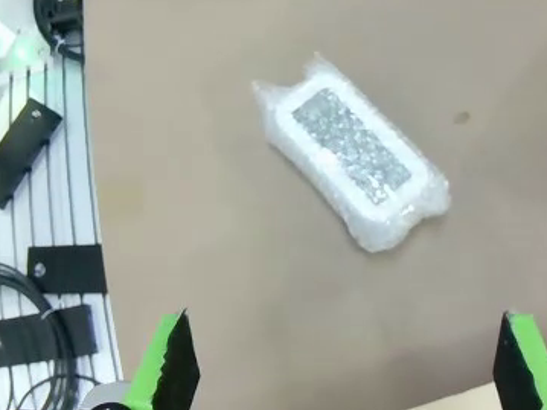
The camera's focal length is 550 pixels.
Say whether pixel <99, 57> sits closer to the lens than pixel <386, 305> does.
No.
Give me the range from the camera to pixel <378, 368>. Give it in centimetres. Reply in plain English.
Pixel <378, 368> is at a depth of 44.2cm.
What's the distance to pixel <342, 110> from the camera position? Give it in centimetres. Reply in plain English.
From the viewpoint of this photo, pixel <342, 110> is 45.5cm away.
